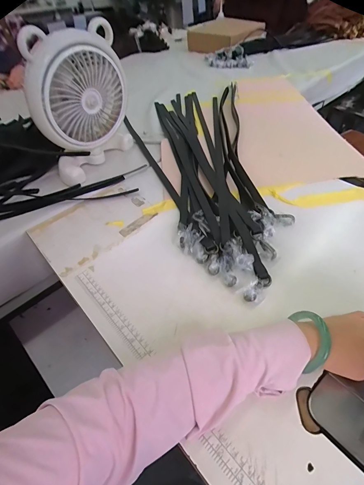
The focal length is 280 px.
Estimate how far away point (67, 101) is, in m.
0.558
